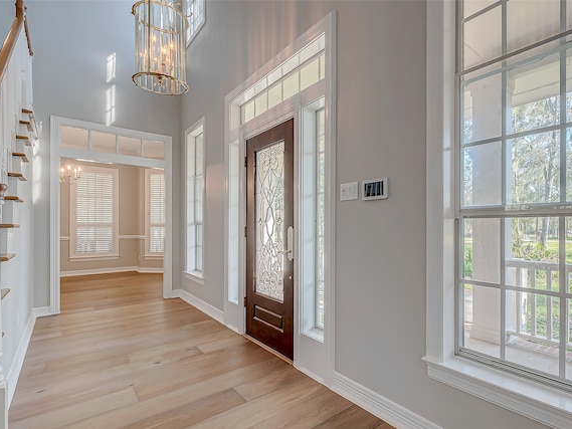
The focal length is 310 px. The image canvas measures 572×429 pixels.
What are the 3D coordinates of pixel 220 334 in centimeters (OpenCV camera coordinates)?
(-70, 127, 326)

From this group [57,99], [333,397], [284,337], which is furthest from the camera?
[57,99]

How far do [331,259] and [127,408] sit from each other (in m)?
1.64

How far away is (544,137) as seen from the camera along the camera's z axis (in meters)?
1.41

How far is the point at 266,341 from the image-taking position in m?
2.93

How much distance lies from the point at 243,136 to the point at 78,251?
18.2 ft

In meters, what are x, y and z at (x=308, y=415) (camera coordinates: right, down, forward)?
(0.13, 1.24, 1.91)

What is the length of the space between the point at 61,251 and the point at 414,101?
743 cm

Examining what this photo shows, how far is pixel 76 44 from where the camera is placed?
4.18m

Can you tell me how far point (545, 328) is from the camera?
4.71ft

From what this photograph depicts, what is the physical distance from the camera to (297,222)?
8.32ft

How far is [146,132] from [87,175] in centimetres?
314

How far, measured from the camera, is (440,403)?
5.31ft

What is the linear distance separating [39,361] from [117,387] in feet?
3.17

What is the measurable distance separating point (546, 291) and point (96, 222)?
7798 millimetres

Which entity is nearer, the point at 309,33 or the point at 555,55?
the point at 555,55

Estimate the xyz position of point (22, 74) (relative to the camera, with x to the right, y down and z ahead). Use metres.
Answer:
(-2.44, -1.29, 2.78)

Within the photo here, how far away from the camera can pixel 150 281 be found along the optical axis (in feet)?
19.9

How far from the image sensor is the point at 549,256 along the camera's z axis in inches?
55.4

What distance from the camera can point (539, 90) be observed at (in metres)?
1.45

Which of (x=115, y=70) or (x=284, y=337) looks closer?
(x=284, y=337)

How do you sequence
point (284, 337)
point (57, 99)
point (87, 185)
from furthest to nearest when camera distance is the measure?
point (87, 185), point (57, 99), point (284, 337)
